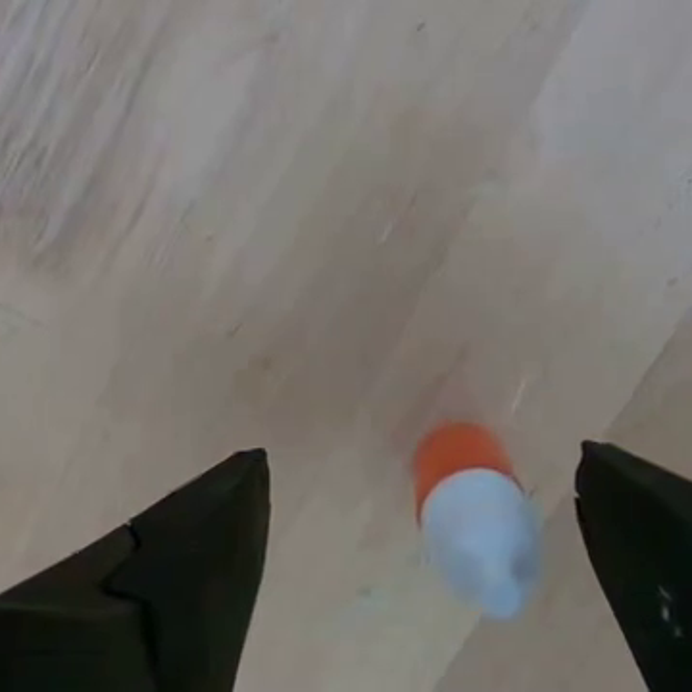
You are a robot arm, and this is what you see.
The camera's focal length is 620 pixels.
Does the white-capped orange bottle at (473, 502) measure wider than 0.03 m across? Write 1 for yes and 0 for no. 0
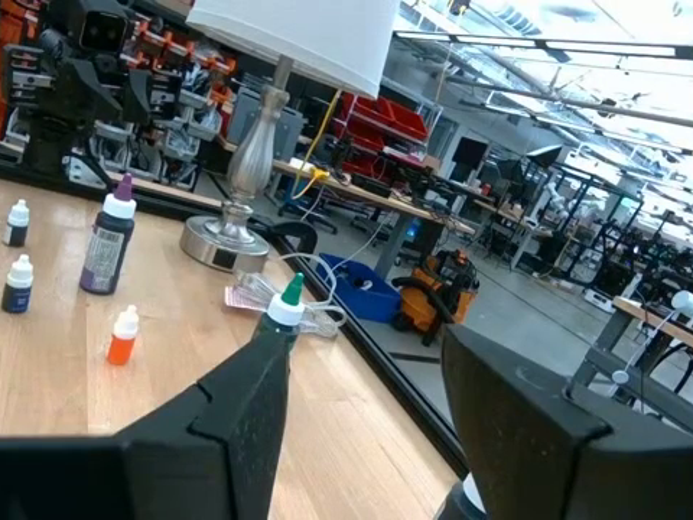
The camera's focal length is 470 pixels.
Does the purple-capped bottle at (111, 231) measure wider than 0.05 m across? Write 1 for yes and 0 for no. 0
